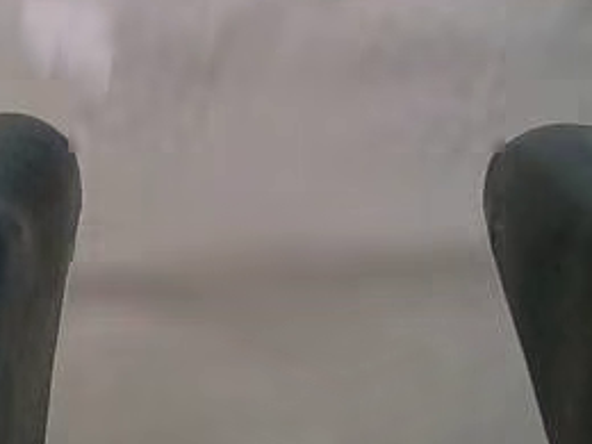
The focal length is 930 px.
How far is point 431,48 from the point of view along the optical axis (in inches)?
13.19

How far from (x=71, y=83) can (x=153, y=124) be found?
32 millimetres

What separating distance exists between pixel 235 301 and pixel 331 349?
1.32 inches

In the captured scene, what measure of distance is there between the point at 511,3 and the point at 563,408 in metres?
0.28

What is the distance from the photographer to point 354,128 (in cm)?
32.1

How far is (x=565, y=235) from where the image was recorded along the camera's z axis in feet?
0.28

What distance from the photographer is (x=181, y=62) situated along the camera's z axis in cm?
31.7

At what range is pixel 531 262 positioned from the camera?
95 millimetres

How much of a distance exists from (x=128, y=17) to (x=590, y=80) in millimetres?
170

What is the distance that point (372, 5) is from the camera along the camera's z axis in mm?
336

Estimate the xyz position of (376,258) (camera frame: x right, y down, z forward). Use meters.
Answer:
(0.025, 0.011, 0.310)

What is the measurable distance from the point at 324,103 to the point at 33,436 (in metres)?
0.25

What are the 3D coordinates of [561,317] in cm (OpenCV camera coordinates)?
(2.4, 0.9, 8.9)

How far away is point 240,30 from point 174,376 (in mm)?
122

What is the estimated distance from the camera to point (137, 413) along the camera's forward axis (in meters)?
0.28

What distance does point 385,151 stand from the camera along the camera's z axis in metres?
0.32

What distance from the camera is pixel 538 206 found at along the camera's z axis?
94 mm

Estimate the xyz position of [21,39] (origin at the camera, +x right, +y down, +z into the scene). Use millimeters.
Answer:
(-96, -63, 310)
